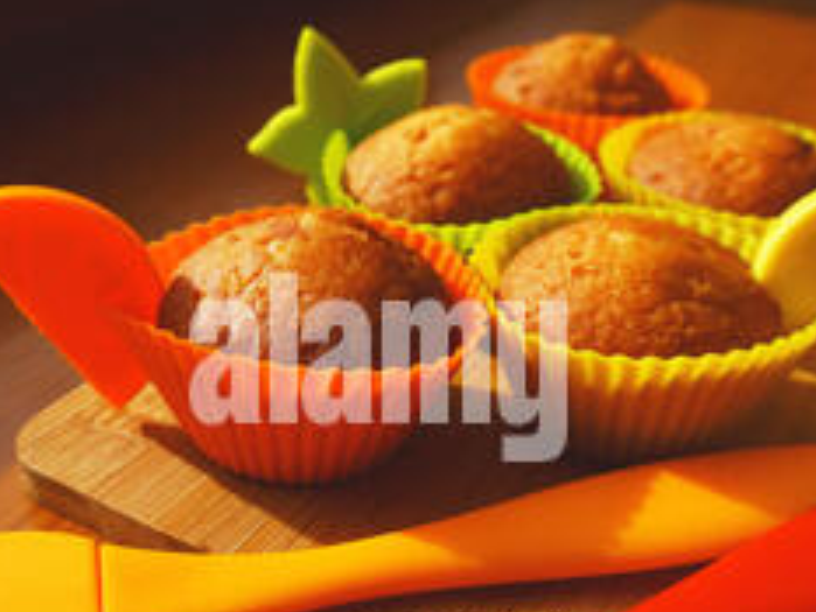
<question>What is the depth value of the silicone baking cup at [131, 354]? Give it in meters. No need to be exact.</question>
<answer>0.31 m</answer>
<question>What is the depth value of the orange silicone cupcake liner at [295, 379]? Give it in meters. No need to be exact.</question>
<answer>0.28 m</answer>
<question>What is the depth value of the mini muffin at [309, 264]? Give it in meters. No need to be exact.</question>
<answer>0.30 m</answer>
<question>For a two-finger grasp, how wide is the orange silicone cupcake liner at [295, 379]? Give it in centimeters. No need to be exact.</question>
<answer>6 cm</answer>
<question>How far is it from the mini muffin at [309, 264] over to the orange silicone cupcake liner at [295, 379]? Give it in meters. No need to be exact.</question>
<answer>0.03 m</answer>
